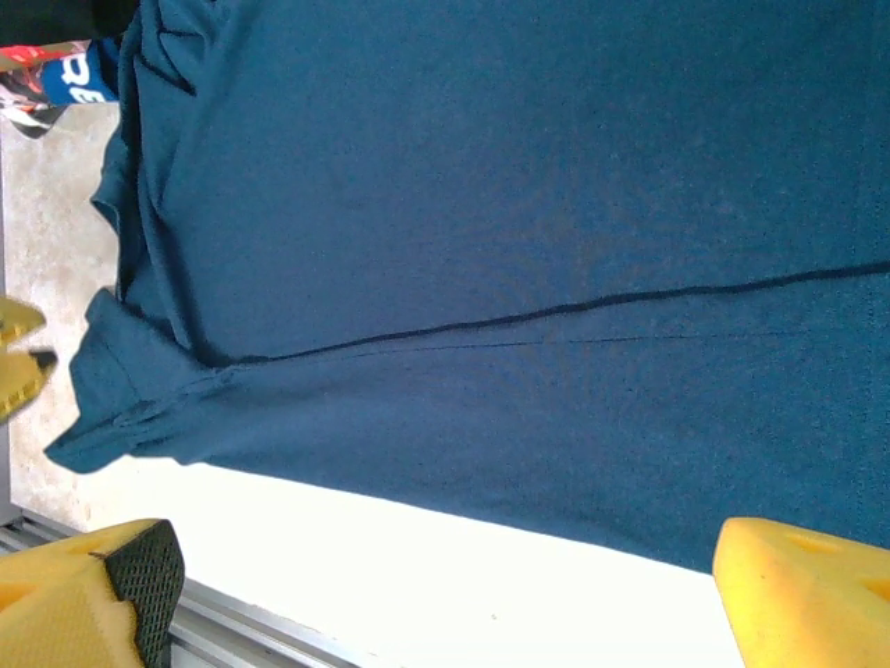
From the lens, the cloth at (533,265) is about 26.5cm away.
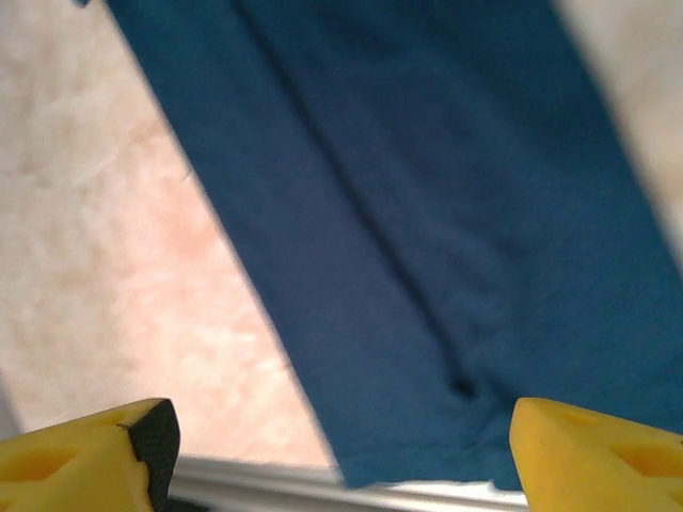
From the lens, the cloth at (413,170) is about 21.1cm away.
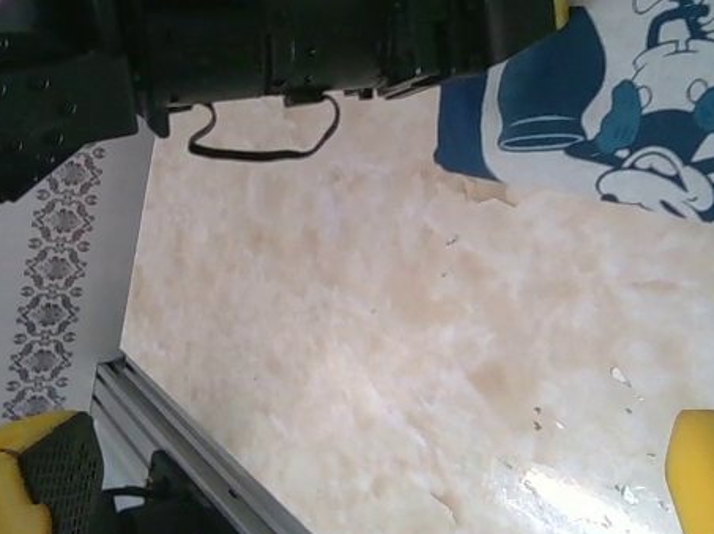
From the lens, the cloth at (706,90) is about 25.0cm away.
